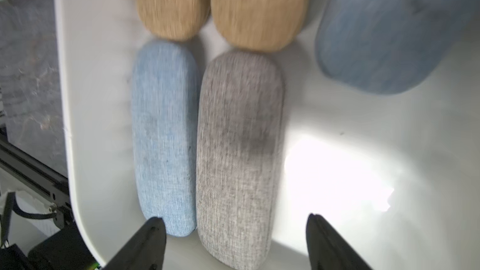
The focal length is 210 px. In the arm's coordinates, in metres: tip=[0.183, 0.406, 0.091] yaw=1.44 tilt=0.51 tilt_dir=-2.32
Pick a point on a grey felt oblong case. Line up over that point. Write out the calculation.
Grey felt oblong case: pixel (238, 147)
Going straight down, the gripper lands at: (267, 177)
Gap right in the image ≈ -0.020 m
Gap up in the image ≈ 0.017 m
Image right, in the arm's axes = (cos(yaw), sin(yaw)) = (cos(1.44), sin(1.44)) = (0.130, 0.991)
Image up, in the arm's axes = (-sin(yaw), cos(yaw)) = (-0.991, 0.130)
Move = gap right × image right + gap up × image up = -0.020 × (0.130, 0.991) + 0.017 × (-0.991, 0.130) = (-0.019, -0.018) m
New position = tip + move = (0.183, 0.406) + (-0.019, -0.018) = (0.164, 0.388) m
Length of the move = √((-0.019)² + (-0.018)²) = 0.026 m
Lined up before the move (within 0.02 m)? 0.026 ≥ 0.02, so no
